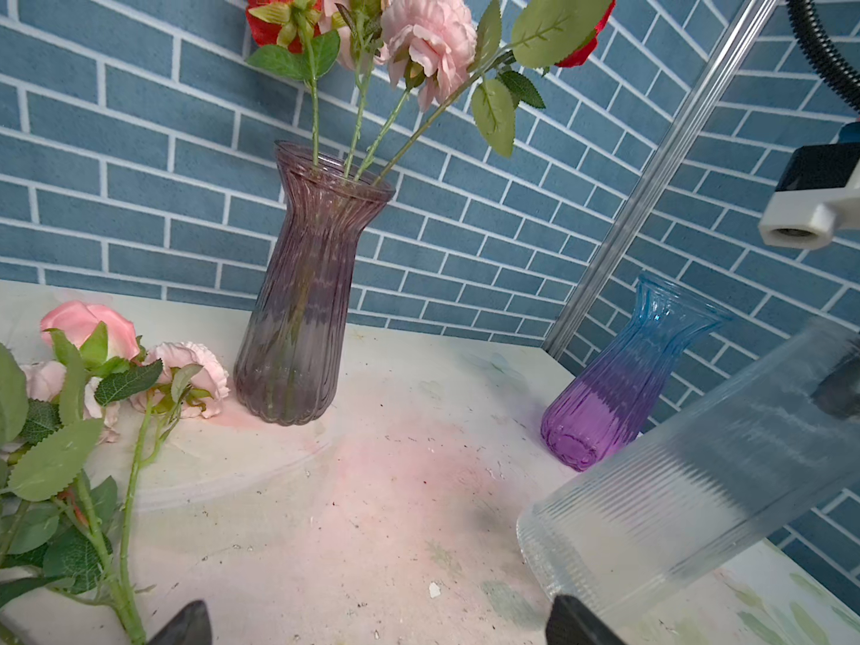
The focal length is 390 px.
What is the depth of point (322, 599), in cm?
26.1
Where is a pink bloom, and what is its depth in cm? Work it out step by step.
Pixel: (426, 27)
Opposite edges: (382, 55), (474, 55)
Size in pixels = 474 - 382 = 92 px
Real size ~ 7.4 cm
Depth = focal length * real size / size in pixels = 390 * 7.4 / 92 = 31.4 cm
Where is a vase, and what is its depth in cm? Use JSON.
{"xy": [285, 371], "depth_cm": 35.9}
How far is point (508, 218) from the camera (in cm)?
67.1
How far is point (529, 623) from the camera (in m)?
0.302
